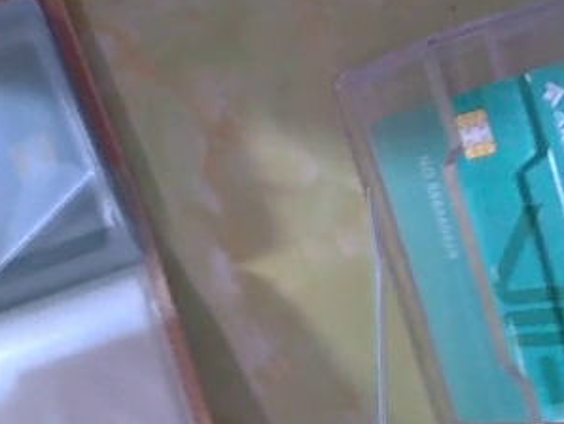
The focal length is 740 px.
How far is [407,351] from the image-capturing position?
205 millimetres

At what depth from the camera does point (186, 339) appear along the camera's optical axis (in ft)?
0.674

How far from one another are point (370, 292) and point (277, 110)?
0.056m

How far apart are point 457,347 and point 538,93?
0.238 ft

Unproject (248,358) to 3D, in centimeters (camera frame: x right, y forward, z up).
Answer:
(-0.9, 20.6, -4.1)

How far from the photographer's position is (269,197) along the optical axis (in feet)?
0.662

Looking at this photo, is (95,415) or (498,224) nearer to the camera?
(498,224)

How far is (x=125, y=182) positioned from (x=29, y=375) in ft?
0.179

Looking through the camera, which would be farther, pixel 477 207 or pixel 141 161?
pixel 141 161

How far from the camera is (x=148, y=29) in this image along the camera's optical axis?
198mm

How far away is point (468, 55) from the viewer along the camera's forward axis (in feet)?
0.637

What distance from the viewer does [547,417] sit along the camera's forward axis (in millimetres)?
178

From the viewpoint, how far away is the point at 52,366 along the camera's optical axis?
19.3cm

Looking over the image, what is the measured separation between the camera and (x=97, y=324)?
0.192 metres

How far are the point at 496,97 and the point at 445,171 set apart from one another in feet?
0.077

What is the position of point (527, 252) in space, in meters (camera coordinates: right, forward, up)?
(0.058, 0.169, -0.010)

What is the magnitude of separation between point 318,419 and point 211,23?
0.112 m

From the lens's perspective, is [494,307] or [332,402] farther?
[332,402]

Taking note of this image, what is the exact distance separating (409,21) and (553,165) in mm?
61

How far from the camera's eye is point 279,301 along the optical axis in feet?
0.670

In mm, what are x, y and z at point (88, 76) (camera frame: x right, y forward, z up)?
(-50, 199, 35)
